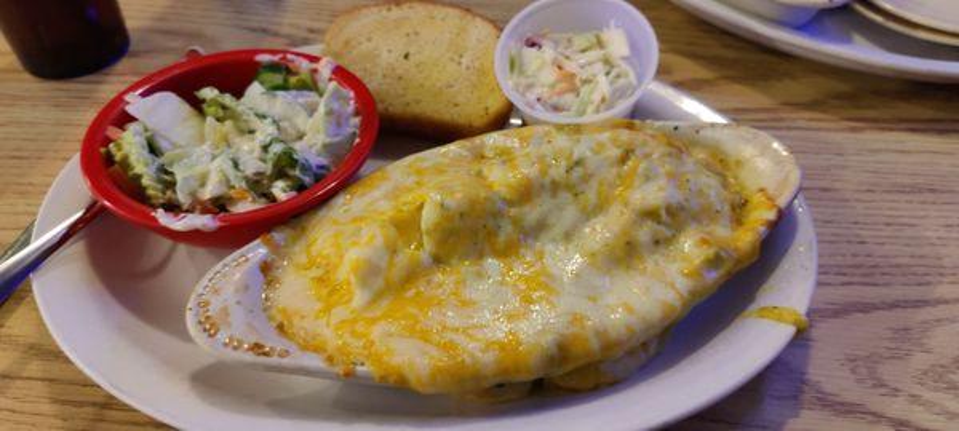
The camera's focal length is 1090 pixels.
Guess the length of the orange melted cheddar cheese at <515, 256>.
Answer:
I make the orange melted cheddar cheese at <515, 256> about 19.4 cm.
How far away does the orange melted cheddar cheese at <515, 256> sit from the point where this was shot?
Answer:
Around 40.9 cm.
